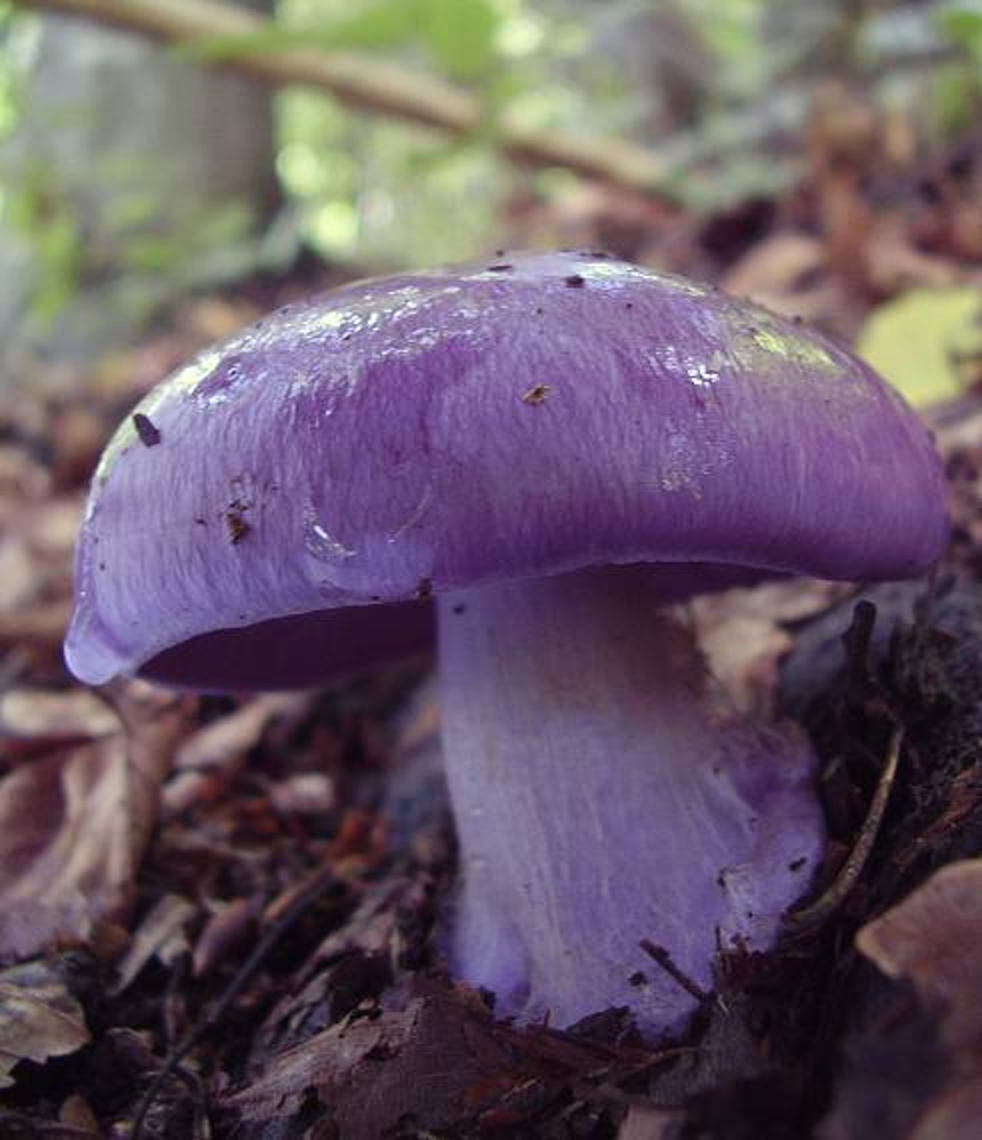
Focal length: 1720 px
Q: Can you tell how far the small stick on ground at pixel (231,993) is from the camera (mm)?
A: 182
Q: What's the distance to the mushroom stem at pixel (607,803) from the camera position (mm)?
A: 176
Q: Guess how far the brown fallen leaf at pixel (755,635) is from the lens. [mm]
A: 216
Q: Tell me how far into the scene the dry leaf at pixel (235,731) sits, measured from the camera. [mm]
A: 243
